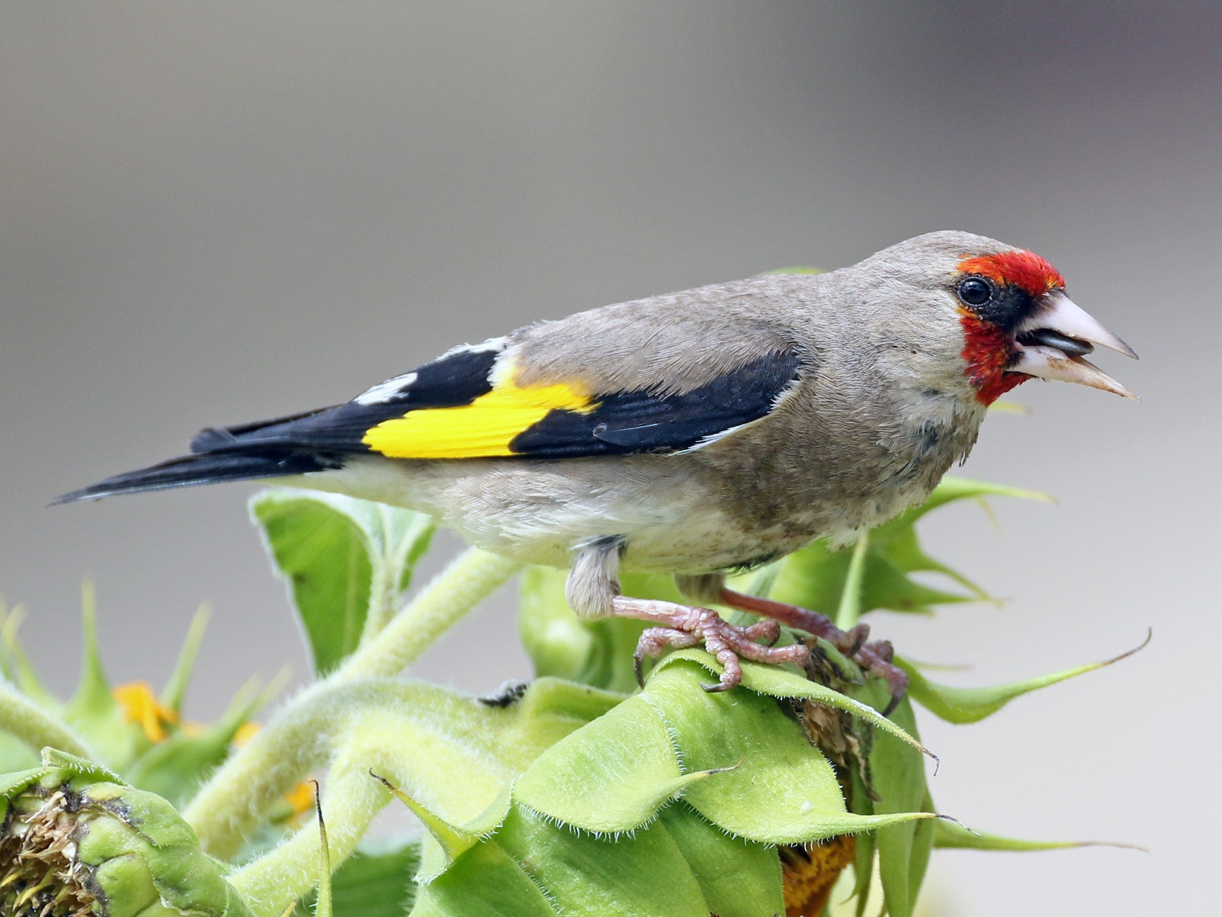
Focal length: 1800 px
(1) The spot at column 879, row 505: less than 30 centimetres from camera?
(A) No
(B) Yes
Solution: (B) Yes
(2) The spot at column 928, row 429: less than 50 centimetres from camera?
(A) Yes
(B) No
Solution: (A) Yes
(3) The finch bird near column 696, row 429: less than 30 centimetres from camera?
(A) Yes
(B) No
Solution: (A) Yes
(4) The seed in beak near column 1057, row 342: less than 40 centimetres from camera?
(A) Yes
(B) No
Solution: (A) Yes
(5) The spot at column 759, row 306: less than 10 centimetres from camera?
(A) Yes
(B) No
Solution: (B) No
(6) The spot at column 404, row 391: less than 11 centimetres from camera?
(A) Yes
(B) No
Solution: (B) No
